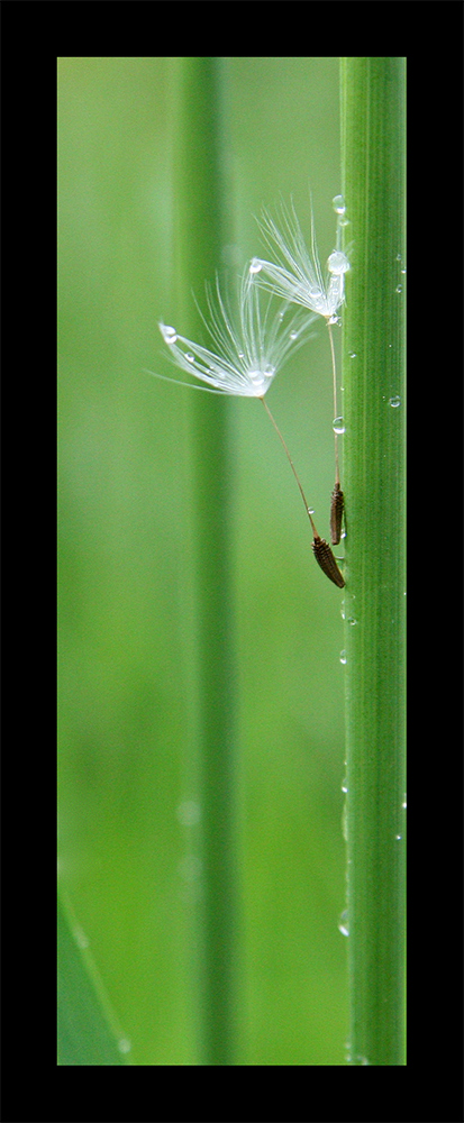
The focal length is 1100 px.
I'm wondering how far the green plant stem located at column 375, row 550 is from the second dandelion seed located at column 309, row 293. My estimate is 1.2 centimeters.
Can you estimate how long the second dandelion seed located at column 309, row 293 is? That's around 1.4 centimeters.
